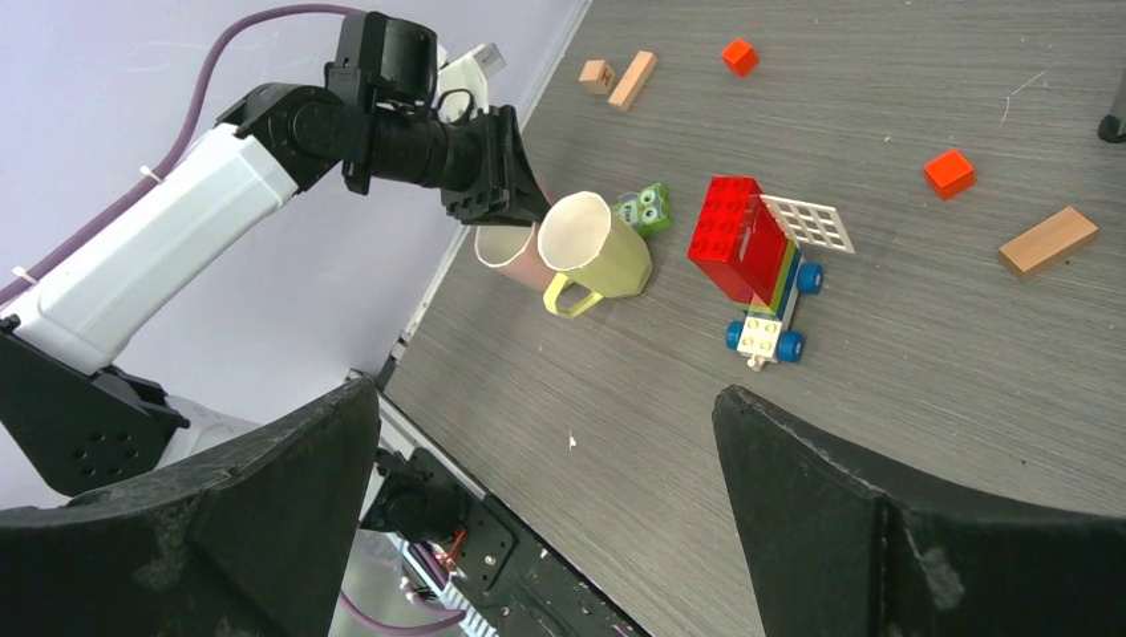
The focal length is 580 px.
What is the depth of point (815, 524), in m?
0.09
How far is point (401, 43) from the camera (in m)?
0.43
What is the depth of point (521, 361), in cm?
68.5
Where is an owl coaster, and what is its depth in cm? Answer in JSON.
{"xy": [639, 209], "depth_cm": 62.9}
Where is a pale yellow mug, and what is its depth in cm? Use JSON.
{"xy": [592, 248], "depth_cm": 55.5}
